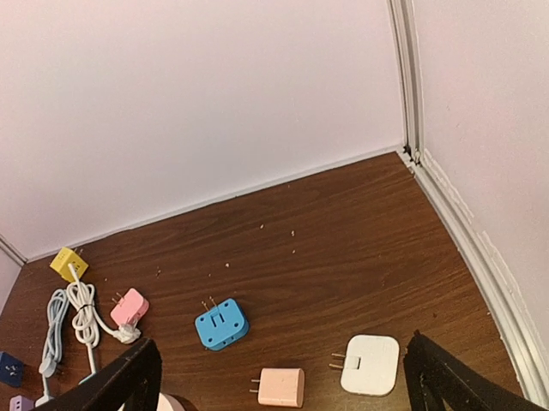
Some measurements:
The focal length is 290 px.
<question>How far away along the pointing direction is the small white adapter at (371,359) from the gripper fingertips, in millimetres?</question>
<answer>114 millimetres</answer>
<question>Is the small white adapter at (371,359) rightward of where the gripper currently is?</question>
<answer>Yes</answer>
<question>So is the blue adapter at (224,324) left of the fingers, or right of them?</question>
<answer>Left</answer>
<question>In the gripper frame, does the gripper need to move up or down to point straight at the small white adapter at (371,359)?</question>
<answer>Down</answer>
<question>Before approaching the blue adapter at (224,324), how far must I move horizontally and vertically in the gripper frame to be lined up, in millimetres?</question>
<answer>Left by 72 millimetres / down by 194 millimetres</answer>
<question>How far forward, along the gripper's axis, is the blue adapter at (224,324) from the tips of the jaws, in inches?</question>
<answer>7.6 inches</answer>
